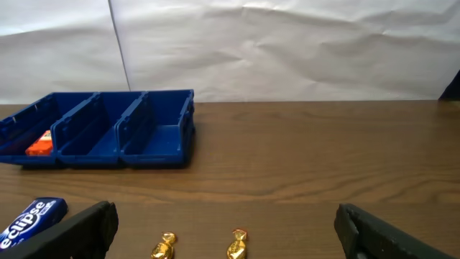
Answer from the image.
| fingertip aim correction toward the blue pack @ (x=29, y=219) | left 0.237 m, down 0.147 m |
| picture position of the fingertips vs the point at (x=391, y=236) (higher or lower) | higher |
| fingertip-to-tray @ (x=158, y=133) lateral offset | left 0.153 m |
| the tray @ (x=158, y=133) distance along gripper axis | 0.352 m |
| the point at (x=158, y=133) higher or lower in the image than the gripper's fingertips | higher |
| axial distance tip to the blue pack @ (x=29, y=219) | 0.115 m |
